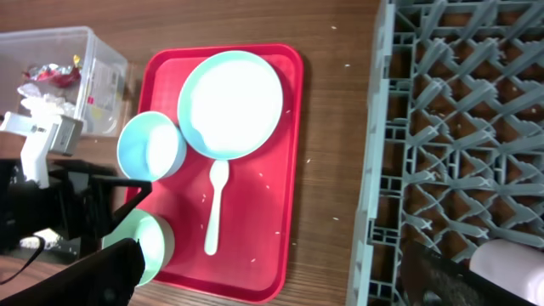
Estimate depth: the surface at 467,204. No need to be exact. 14 in
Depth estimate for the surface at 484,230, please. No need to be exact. 13 in
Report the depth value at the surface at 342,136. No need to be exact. 17 in
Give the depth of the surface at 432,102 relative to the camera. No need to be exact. 15 in
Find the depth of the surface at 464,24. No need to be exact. 15 in
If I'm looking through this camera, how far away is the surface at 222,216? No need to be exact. 18 in
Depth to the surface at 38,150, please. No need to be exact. 11 in
